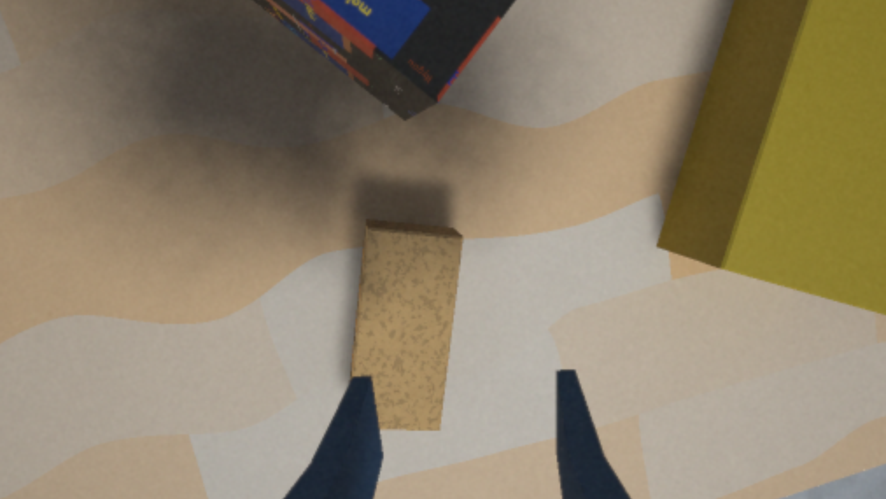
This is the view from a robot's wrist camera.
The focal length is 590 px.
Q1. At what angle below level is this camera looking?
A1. 78 degrees

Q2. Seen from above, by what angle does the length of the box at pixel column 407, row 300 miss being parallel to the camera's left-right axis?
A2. 83 degrees

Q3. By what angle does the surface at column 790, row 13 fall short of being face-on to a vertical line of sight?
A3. 90 degrees

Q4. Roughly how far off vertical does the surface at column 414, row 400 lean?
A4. 90 degrees

